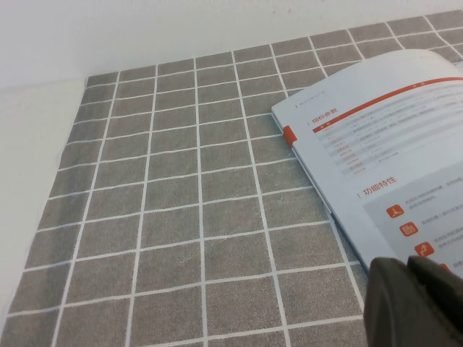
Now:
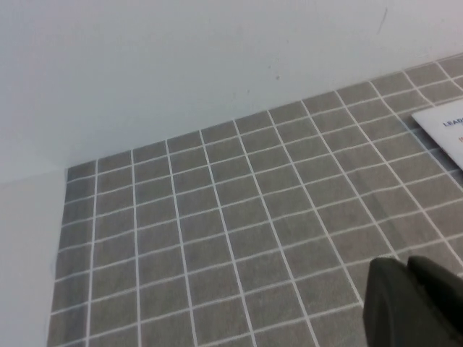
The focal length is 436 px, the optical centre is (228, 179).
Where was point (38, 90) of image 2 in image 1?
out of view
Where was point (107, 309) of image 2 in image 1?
[109, 197]
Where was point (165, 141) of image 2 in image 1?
[193, 59]
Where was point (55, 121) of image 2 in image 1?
[80, 16]
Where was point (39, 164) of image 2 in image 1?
[59, 67]
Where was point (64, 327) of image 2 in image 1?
[60, 210]
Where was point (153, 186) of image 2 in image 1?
[176, 97]
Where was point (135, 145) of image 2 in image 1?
[160, 61]
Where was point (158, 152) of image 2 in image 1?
[185, 69]
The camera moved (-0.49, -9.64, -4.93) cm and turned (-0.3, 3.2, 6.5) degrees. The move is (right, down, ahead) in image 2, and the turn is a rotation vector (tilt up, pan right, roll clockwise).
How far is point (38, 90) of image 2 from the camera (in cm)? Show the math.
In image 1: out of view, so can't triangulate
Depth by eye ≈ 51.1 cm
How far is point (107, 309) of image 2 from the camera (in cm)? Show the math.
In image 1: (109, 197)
Lens distortion: small
Corrected for the turn = (109, 197) rotated by (0.3, -3.2, -6.5) degrees = (85, 210)
Parallax in y = 210 - 309 = -99 px
Pixels from centre = 210 - 179 = 31 px
Depth = (focal length · move down - pixels from centre · move ahead) / parallax = (436 · (-9.64) - 31 · (-4.93)) / (-99) = (-4203.04 - (-152.83)) / (-99) = -4050.21 / (-99) = 40.9 cm
